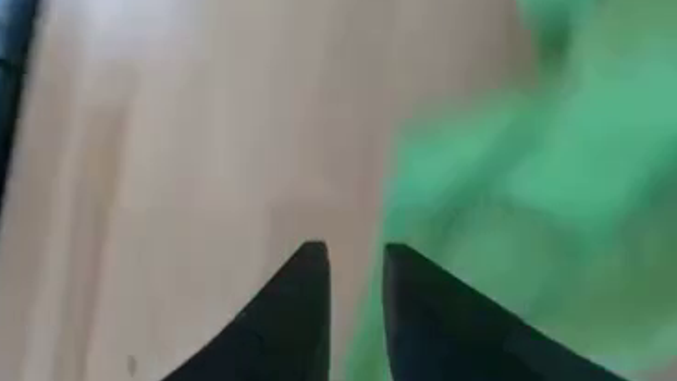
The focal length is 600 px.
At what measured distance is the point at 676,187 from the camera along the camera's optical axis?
0.186 m

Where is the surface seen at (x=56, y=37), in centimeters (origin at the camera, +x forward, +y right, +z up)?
(34.4, -16.9, 9.2)

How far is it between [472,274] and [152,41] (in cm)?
20.6

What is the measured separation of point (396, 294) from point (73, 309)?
0.842 ft

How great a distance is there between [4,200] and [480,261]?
11.02 inches

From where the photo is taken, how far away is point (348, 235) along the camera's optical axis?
0.797ft

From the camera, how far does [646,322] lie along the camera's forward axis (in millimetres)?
191

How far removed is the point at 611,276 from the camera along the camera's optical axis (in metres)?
0.194

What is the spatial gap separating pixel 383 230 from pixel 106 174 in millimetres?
159

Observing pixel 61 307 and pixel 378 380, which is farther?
pixel 61 307

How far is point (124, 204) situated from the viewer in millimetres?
297

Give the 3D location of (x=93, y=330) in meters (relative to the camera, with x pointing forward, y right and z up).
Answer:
(0.290, -0.123, -0.070)

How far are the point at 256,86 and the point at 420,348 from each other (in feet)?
0.693

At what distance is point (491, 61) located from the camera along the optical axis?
0.761 ft

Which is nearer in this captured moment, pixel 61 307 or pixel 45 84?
pixel 61 307

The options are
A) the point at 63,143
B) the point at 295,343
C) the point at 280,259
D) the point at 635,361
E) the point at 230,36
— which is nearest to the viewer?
the point at 295,343

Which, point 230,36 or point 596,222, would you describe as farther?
point 230,36

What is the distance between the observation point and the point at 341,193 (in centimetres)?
24.8

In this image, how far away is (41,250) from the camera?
1.040 feet

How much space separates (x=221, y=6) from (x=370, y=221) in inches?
5.39

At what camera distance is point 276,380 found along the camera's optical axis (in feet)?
0.207

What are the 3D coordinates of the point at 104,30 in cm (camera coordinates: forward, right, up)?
(32.7, -13.3, 9.1)

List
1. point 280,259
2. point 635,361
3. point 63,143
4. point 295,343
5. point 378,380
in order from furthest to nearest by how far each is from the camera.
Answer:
point 63,143 → point 280,259 → point 378,380 → point 635,361 → point 295,343
